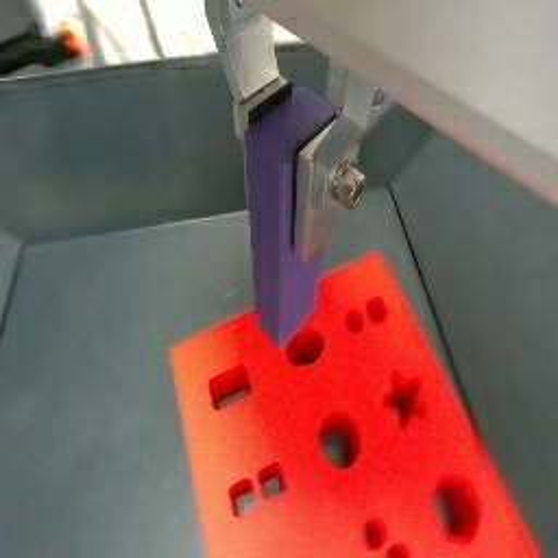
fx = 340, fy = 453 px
1. If I'm looking through this camera, how far away is the spot at pixel [399, 430]?
A. 13.4 centimeters
B. 28.7 centimeters
B.
2. Please report the distance between the lens and the spot at pixel [360, 393].
A. 30.1 centimeters
B. 13.8 centimeters
A.
3. Who's farther from the camera here, the spot at pixel [92, 369] or the spot at pixel [456, 428]?
A. the spot at pixel [92, 369]
B. the spot at pixel [456, 428]
A.
